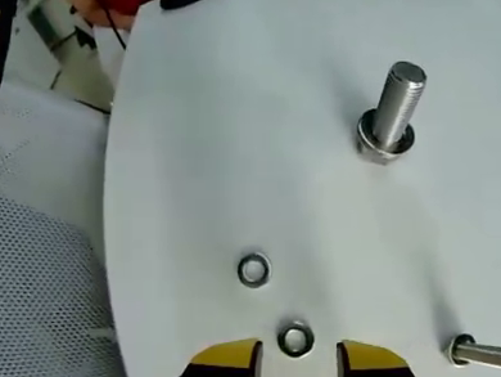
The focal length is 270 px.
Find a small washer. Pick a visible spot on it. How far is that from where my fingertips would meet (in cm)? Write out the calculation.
Where the fingertips would meet: pixel (295, 349), depth ~ 12.5 cm
Small washer: pixel (253, 266), depth ~ 15.0 cm
Ahead = object depth - fingertip depth = 15.0 - 12.5 = 2.5 cm
Right of the fingertips ~ -2.3 cm
Down from the fingertips ~ -3.8 cm
Total distance = sqrt(ahead**2 + right**2 + down**2) = sqrt(2.5**2 + (-2.3)**2 + (-3.8)**2) = 5.1 cm
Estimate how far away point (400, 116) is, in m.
0.127
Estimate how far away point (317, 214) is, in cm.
15.7
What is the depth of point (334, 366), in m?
0.130
